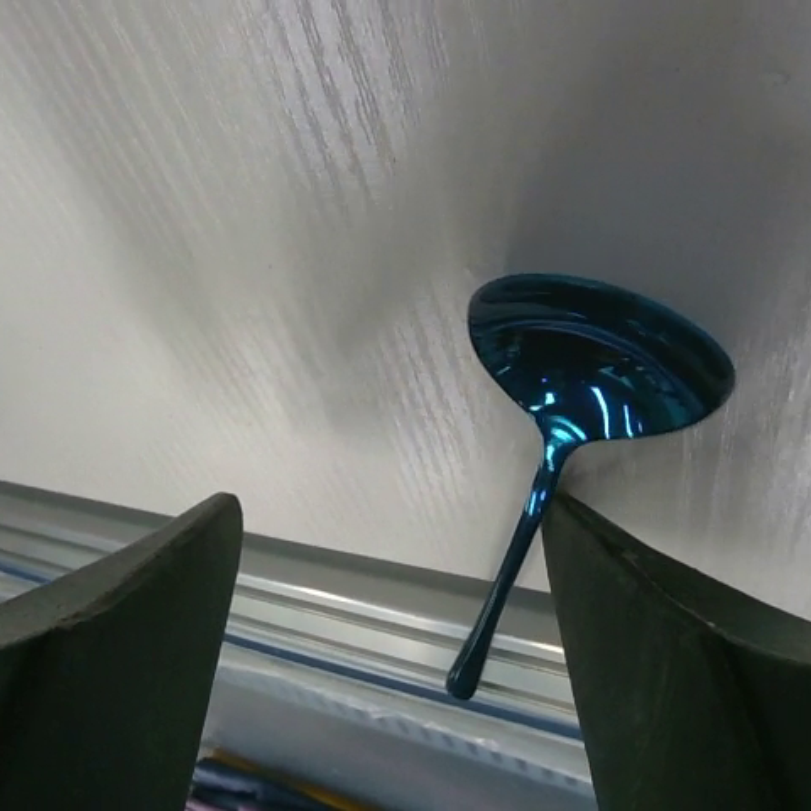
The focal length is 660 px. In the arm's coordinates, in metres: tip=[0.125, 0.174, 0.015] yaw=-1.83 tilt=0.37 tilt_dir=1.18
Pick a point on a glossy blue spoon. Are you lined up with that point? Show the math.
Glossy blue spoon: at (602, 364)
Spot straight below the gripper: (409, 465)
Error right in the image ≈ 0.035 m
Error up in the image ≈ 0.053 m
Image right, in the arm's axes = (cos(yaw), sin(yaw)) = (cos(-1.83), sin(-1.83)) = (-0.256, -0.967)
Image up, in the arm's axes = (-sin(yaw), cos(yaw)) = (0.967, -0.256)
Move = error right × image right + error up × image up = 0.035 × (-0.256, -0.967) + 0.053 × (0.967, -0.256) = (0.042, -0.047) m
Goal = tip + move = (0.125, 0.174) + (0.042, -0.047) = (0.167, 0.127) m
Length of the move = √(0.042² + (-0.047)²) = 0.063 m
Lined up (within 0.02 m)? 0.063 ≥ 0.02, so no
